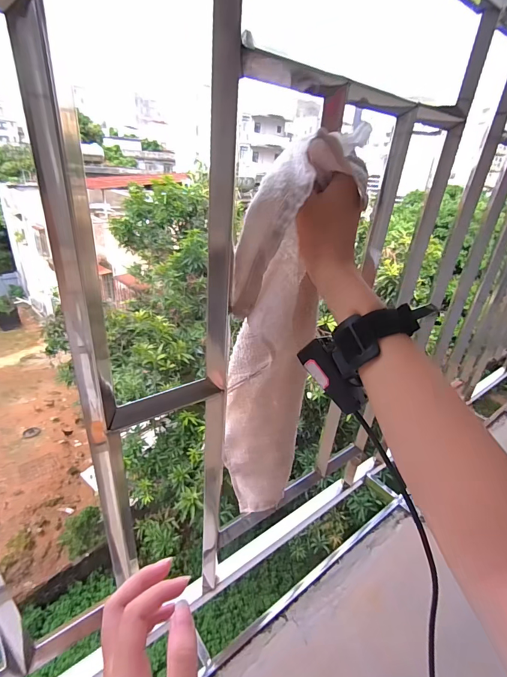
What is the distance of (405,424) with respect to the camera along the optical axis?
23.6cm

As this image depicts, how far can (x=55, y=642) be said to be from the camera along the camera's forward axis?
345 millimetres

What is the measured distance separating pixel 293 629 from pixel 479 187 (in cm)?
64.6

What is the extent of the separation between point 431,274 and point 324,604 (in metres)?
0.511

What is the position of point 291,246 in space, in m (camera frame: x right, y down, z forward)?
(0.030, -0.073, 0.273)

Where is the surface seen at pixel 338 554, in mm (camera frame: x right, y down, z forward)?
(139, 353, 561)

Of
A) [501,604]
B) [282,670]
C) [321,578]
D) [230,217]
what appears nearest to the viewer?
[501,604]

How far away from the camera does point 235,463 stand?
0.459 metres

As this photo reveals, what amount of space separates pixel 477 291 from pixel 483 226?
17.6 centimetres

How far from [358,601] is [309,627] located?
81mm

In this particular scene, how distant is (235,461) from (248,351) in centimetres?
19.2

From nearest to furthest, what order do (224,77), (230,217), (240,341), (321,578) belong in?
1. (224,77)
2. (230,217)
3. (240,341)
4. (321,578)

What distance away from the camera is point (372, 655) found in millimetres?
432

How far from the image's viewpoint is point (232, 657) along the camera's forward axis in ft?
1.381

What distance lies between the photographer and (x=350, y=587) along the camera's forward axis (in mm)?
500

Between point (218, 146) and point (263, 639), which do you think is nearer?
point (218, 146)

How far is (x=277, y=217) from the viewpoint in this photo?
0.847ft

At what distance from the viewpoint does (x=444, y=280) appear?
1.772 ft

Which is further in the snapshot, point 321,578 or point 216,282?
point 321,578

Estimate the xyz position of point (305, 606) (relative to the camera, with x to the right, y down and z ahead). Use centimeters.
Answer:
(7.2, 37.2, 47.6)

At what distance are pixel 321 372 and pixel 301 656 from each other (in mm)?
386

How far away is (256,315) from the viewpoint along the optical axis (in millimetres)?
286

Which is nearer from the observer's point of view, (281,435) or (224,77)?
(224,77)
